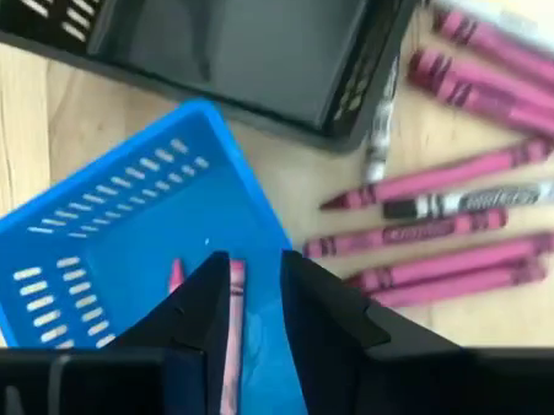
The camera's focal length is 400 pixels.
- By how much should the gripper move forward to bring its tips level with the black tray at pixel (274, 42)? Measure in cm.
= 10.5
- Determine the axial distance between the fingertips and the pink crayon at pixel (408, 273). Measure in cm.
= 4.6
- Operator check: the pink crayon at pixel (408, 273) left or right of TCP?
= right
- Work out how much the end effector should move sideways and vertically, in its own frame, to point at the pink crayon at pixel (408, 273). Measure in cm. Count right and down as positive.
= 6.6, 3.1
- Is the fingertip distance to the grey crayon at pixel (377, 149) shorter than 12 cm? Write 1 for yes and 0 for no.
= 1
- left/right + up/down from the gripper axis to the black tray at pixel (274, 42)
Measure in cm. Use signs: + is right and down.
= 1.3, -5.9
